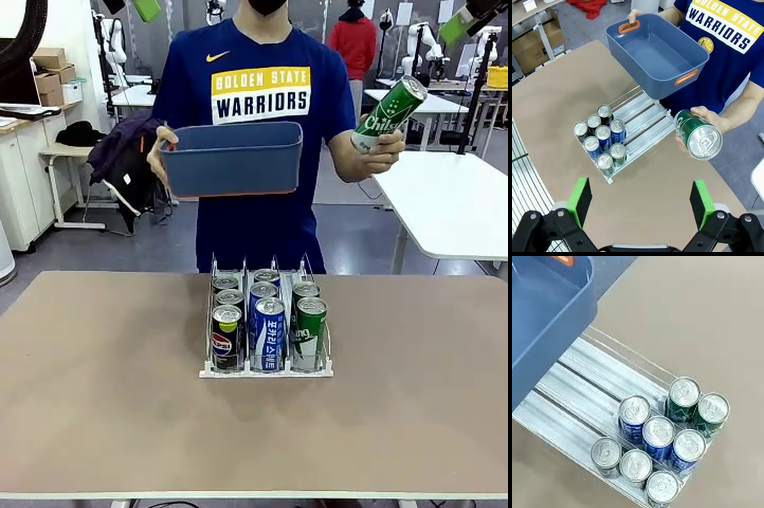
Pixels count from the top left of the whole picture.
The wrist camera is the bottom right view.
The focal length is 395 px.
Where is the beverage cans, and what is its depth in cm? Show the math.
Location: (657, 435)
Edges: (643, 438), (673, 438)
Apparent span = 673 − 643 = 30 px
Physical span ≈ 4.8 cm
Distance from the camera = focal length × physical span / apparent span = 395 × 4.8 / 30 = 63.2 cm
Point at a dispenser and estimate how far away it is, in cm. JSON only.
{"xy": [582, 373], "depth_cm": 79.6}
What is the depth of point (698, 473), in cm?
73.1
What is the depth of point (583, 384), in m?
0.790
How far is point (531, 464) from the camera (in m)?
0.759
